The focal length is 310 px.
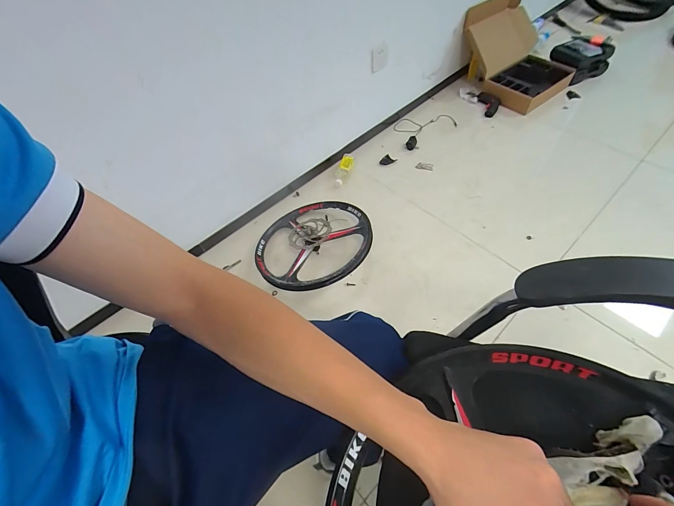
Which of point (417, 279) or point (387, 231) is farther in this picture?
point (387, 231)

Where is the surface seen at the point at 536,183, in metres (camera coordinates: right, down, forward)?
(0.850, -0.296, 1.312)

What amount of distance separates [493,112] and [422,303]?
1073 millimetres

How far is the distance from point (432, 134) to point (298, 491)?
1.52 meters

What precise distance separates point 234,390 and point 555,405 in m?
0.41

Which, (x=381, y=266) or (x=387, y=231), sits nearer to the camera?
(x=381, y=266)

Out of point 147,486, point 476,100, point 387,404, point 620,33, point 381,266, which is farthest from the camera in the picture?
point 620,33

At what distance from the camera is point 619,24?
1.87 m

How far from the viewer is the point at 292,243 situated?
1038 millimetres

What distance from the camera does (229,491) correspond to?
35.6cm

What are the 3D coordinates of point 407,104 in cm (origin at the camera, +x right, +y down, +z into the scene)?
(35.5, -74.7, 154.4)

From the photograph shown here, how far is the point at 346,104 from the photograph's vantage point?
4.117 feet

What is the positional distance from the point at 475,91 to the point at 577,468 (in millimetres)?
1725

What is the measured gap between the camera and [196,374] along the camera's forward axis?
0.38 metres

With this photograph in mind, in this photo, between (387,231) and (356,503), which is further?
(387,231)

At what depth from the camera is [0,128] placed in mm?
193

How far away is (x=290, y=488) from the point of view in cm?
72.9

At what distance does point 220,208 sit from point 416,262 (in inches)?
29.23

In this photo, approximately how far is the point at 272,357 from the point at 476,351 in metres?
0.27

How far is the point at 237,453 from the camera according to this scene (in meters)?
0.37

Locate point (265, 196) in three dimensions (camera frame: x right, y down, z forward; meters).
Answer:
(-0.270, -0.215, 1.156)

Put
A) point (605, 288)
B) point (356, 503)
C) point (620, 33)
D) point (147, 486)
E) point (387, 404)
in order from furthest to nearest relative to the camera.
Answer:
point (620, 33)
point (356, 503)
point (147, 486)
point (605, 288)
point (387, 404)

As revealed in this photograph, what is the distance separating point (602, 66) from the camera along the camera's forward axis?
5.152 ft
